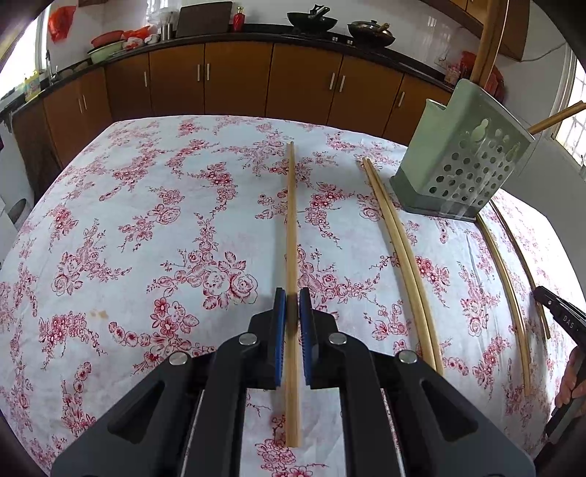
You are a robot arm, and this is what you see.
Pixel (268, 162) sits 21.7cm from the camera.
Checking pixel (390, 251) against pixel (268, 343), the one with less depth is pixel (268, 343).
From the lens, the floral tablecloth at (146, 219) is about 15.0cm away.
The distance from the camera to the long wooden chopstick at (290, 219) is 16.8cm.
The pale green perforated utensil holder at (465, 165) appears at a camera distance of 15.8cm.
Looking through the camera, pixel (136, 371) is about 8.6cm away.
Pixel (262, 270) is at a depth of 14.2cm.
